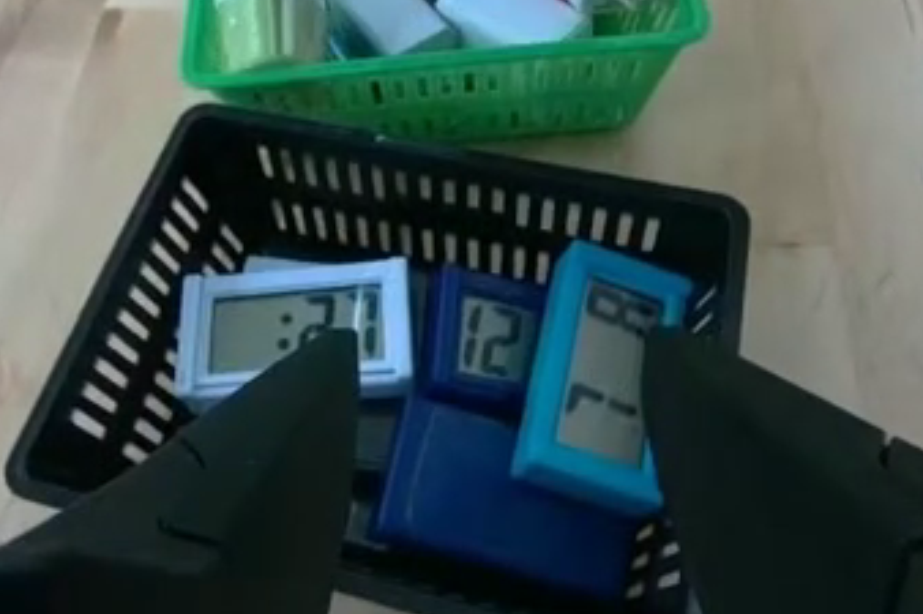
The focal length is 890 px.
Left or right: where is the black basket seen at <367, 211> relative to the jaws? left
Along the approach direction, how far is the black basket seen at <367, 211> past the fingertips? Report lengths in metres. 0.145 m
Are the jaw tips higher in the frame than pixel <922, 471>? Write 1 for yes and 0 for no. 1
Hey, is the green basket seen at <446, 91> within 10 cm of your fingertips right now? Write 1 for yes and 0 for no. 0
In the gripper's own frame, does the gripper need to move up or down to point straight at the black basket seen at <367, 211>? down
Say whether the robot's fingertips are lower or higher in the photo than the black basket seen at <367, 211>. lower
